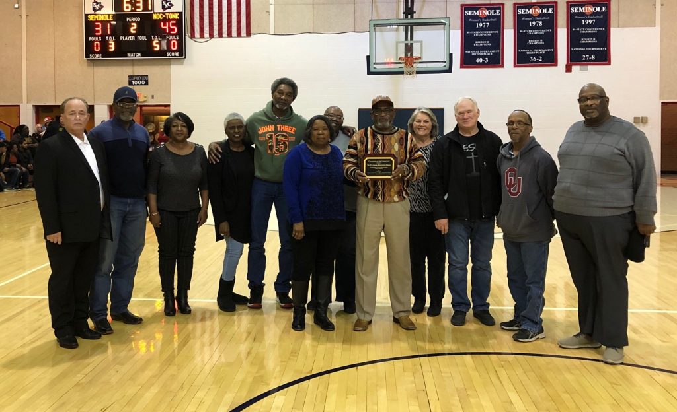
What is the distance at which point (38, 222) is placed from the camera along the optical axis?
30.7 ft

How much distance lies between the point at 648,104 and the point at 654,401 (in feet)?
43.6

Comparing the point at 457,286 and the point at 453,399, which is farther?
the point at 457,286

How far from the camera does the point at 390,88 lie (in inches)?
568

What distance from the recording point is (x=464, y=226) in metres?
4.24

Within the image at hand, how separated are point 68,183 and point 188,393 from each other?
60.0 inches

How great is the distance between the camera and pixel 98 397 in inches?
117

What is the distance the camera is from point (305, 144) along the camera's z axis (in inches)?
160

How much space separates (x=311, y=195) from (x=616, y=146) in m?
1.90

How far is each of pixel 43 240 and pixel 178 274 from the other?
4123 millimetres

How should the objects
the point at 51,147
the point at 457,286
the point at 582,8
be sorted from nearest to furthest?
1. the point at 51,147
2. the point at 457,286
3. the point at 582,8

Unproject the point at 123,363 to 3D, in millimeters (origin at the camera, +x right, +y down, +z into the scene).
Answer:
(-1261, 924, 3455)

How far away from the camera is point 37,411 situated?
2.79m

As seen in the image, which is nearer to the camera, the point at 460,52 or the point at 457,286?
the point at 457,286

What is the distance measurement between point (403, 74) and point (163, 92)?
6138 millimetres

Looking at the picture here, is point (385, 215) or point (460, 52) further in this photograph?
point (460, 52)

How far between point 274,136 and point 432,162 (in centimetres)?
123

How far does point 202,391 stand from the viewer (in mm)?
3041

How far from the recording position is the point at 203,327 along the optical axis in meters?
4.15

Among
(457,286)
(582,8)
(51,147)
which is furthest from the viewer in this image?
(582,8)

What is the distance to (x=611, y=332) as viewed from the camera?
3.47 meters

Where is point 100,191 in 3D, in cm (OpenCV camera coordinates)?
(-153, -10, 380)

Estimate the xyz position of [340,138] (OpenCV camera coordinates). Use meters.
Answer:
(0.01, -0.55, 4.79)
